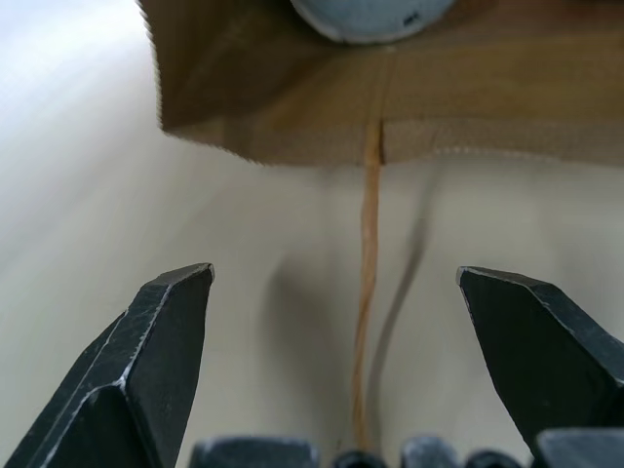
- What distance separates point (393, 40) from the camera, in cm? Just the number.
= 14.3
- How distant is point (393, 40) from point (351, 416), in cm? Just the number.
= 12.9
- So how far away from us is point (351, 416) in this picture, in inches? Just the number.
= 4.0
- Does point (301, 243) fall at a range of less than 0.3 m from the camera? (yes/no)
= Yes.
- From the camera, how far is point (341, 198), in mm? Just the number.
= 133
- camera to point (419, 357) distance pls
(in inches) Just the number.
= 4.1
